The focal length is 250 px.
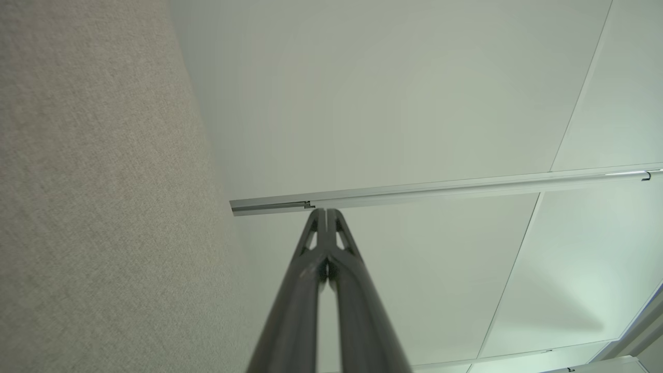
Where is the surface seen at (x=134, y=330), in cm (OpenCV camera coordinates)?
(-15.2, 10.2, 18.7)

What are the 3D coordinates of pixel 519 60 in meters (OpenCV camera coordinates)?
(0.459, -0.338, 0.606)

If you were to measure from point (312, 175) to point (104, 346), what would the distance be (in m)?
0.607

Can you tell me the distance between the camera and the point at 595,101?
2.164ft

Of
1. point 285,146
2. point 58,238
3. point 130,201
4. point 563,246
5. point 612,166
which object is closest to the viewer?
point 58,238

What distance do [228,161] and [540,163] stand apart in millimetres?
910

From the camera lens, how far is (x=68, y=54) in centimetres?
15.9

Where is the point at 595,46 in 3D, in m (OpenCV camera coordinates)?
(0.662, -0.380, 0.596)

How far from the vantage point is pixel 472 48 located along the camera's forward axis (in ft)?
1.947

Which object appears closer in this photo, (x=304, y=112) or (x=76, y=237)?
(x=76, y=237)

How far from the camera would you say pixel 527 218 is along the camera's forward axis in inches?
34.24

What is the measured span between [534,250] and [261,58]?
1.104 meters

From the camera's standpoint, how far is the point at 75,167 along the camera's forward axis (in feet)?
0.514

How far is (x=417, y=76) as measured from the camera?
62.2 centimetres

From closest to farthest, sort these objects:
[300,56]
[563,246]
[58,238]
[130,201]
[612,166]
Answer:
[58,238] < [130,201] < [300,56] < [612,166] < [563,246]

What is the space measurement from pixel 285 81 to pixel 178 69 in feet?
1.056

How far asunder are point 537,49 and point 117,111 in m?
0.832

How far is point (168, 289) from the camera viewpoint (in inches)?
9.20

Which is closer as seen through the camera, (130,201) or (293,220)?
(130,201)

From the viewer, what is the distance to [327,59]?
0.588m

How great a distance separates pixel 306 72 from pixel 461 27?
369 mm

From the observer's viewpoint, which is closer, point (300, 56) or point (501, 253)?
point (300, 56)

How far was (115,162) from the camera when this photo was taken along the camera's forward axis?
0.191 m
